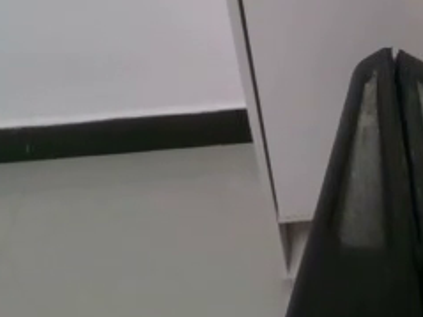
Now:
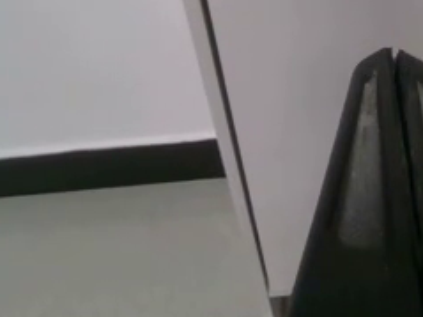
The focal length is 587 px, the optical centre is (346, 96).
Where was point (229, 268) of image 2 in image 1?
[246, 213]
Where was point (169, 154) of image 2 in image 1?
[195, 122]
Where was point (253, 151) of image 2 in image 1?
[275, 97]
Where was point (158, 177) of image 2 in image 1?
[185, 142]
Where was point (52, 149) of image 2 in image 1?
[98, 117]
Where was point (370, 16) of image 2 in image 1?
out of view
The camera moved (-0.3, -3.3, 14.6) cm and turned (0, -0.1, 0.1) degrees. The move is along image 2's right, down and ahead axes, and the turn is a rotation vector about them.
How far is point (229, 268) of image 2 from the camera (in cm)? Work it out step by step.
In image 1: (246, 213)
Lens distortion: small
Without the rotation = (246, 213) rotated by (0, 0.1, -0.1) degrees = (247, 213)
Disparity in y = 213 - 268 = -55 px
Pixels from centre = 213 - 96 = 117 px
Depth = (focal length · move down - pixels from centre · move ahead) / disparity = (587 · (-3.3) - 117 · 14.6) / (-55) = (-1937.1 - 1708.2) / (-55) = -3645.3 / (-55) = 66.3 cm
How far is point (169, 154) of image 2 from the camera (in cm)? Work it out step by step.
In image 1: (195, 122)
Lens distortion: small
Without the rotation = (195, 122) rotated by (0, 0.1, -0.1) degrees = (196, 122)
Disparity in y = 122 - 154 = -32 px
Pixels from centre = 122 - 96 = 26 px
Depth = (focal length · move down - pixels from centre · move ahead) / disparity = (587 · (-3.3) - 26 · 14.6) / (-32) = (-1937.1 - 379.6) / (-32) = -2316.7 / (-32) = 72.4 cm
